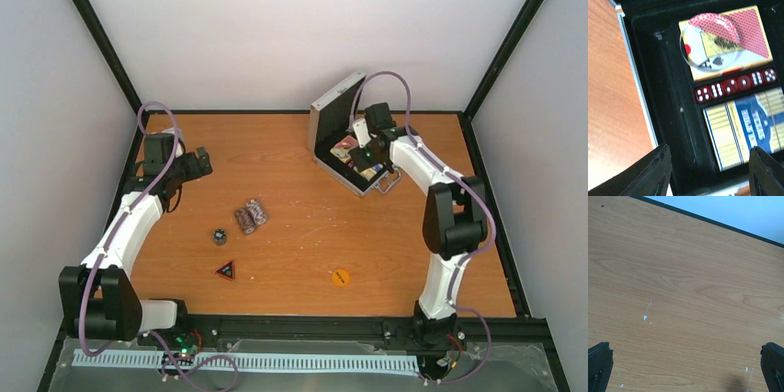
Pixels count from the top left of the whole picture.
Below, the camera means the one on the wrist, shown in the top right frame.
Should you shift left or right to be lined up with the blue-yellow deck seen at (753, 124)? Right
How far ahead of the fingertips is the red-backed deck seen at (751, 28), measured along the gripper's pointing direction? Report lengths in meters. 0.122 meters
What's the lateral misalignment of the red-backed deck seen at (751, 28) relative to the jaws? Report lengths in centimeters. Right by 4.2 centimeters
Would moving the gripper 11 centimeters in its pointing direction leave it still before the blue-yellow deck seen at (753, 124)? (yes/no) No
